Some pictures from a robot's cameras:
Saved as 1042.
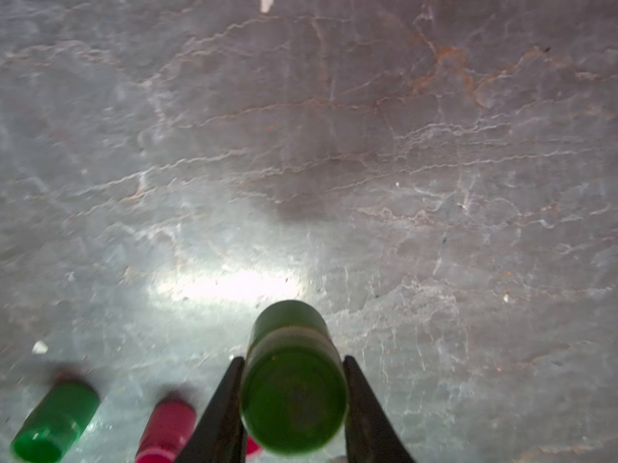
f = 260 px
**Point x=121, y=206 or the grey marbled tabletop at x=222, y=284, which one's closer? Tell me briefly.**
Point x=121, y=206 is in front.

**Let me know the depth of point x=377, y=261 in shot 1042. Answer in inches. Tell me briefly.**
Somewhere near 6.9 inches.

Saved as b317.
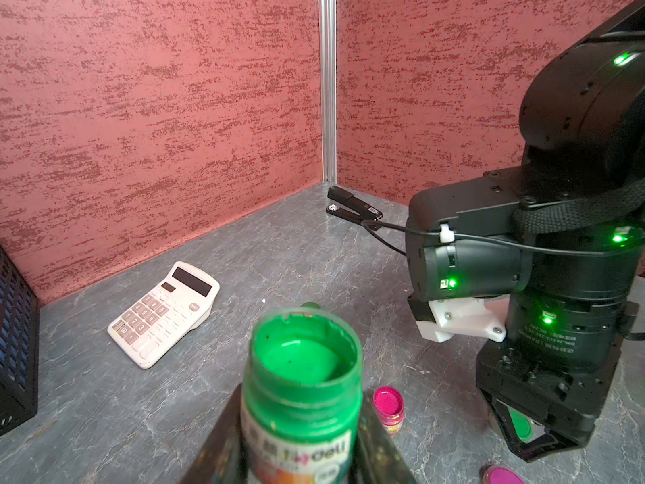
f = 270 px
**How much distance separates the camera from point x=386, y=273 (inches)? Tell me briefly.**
19.6 inches or so.

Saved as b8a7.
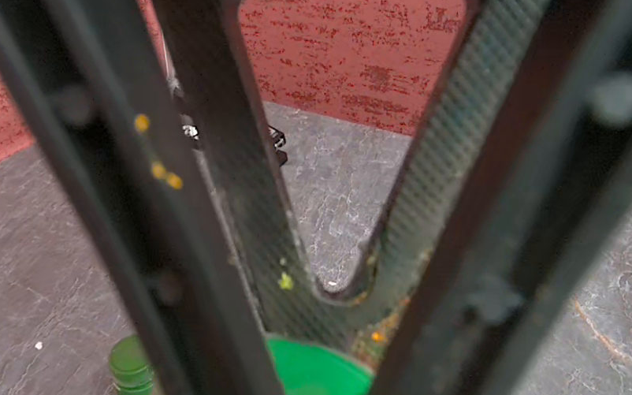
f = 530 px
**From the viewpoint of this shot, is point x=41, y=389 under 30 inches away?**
Yes

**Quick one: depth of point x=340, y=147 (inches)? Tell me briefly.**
Looks like 24.9 inches.

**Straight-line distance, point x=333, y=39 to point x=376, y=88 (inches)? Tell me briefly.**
Around 3.3 inches.

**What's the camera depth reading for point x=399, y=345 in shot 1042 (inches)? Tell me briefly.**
The camera is 7.9 inches from point x=399, y=345 in shot 1042.

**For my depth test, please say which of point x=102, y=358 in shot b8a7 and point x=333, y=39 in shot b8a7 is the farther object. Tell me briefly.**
Point x=333, y=39 in shot b8a7, by depth.

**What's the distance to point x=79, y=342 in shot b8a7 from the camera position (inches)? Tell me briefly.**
14.8 inches.

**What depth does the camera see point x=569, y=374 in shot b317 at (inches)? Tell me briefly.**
Looks like 7.9 inches.

